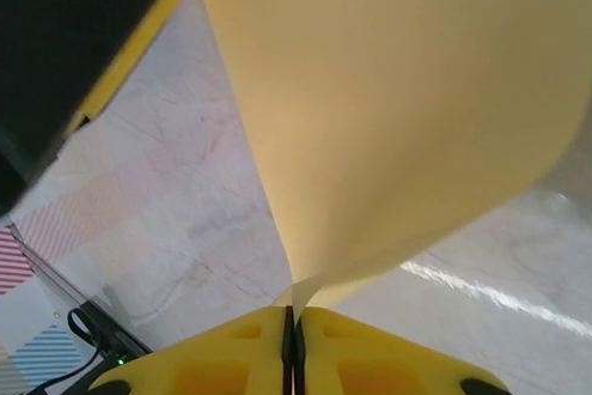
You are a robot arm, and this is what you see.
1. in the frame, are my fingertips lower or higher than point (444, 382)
Higher
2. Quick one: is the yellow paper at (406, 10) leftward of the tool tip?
No
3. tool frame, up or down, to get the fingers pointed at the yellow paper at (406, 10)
Up
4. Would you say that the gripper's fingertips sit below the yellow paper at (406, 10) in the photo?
Yes
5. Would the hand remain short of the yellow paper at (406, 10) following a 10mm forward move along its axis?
Yes
